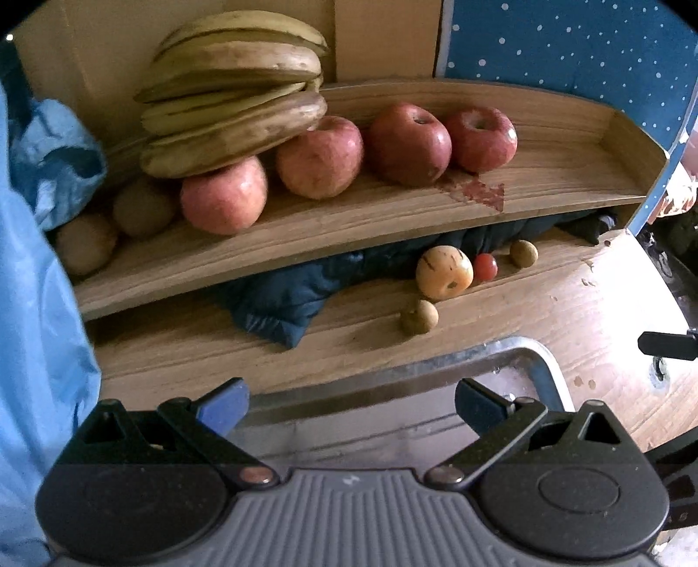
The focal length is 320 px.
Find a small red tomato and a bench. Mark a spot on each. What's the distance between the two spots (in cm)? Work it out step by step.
Small red tomato: at (485, 267), depth ≈ 27.5 cm
Bench: at (567, 305), depth ≈ 27.2 cm
Difference across the image ≈ 10.1 cm
Depth difference = 27.5 − 27.2 = 0.3 cm
Straight-line distance = √(difference across the image² + depth difference²) = √(10.1² + 0.3²) = 10.1 cm
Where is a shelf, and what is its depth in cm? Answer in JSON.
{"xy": [393, 218], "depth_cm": 23.6}
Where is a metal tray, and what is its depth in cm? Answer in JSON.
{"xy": [541, 367], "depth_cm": 23.2}
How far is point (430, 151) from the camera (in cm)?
21.6
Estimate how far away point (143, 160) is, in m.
0.18
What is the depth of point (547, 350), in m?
0.23
